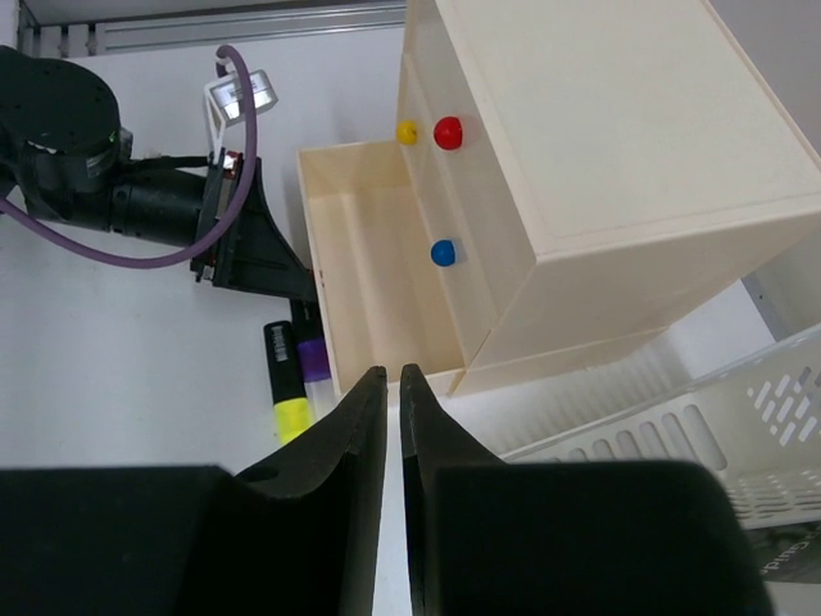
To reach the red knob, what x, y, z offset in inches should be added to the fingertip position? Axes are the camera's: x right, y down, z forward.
[1.0, -4.9, 5.5]
